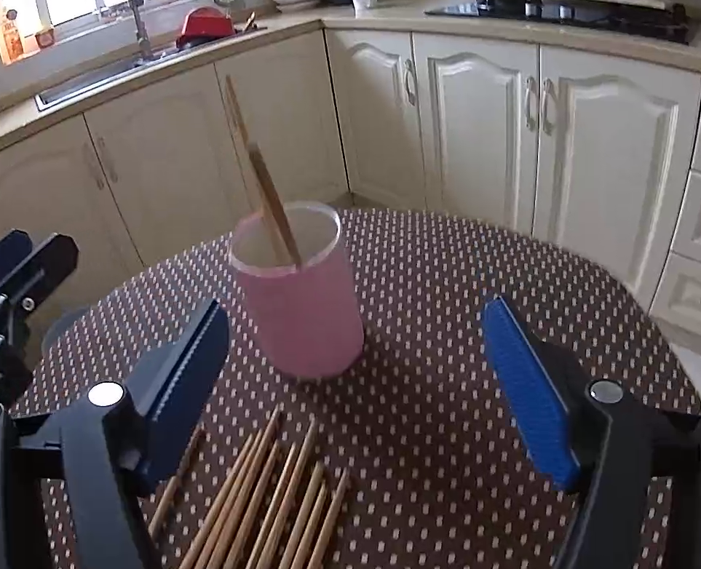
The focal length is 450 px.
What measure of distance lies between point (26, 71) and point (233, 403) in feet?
5.42

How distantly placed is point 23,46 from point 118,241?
902mm

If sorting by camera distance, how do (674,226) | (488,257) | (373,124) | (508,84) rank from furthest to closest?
(373,124) > (508,84) > (674,226) > (488,257)

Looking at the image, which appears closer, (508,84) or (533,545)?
(533,545)

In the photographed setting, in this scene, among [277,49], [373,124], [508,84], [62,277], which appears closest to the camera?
[62,277]

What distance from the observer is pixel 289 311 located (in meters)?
0.30

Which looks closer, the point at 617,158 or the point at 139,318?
the point at 139,318

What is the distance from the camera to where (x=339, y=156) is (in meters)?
1.70

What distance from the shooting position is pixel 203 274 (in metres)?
0.47

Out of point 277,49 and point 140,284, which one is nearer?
point 140,284

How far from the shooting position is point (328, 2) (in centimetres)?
171.4

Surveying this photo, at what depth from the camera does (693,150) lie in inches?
28.96

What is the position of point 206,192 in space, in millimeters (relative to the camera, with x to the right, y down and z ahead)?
(-470, -286, 1386)

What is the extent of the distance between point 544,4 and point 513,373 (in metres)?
1.26

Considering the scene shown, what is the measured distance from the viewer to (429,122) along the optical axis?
1298 millimetres

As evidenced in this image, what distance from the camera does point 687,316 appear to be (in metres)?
0.96

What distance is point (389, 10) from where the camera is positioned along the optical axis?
130.4 cm

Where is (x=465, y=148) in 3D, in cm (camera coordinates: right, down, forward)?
(34.2, -39.3, 125.3)

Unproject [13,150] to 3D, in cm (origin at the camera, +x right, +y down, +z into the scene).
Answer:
(-90.2, -29.7, 90.9)

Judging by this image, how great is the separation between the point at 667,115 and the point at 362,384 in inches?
34.84

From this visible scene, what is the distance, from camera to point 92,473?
0.06 m

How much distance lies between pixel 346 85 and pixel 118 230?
0.92 meters

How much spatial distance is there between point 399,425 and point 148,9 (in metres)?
1.86
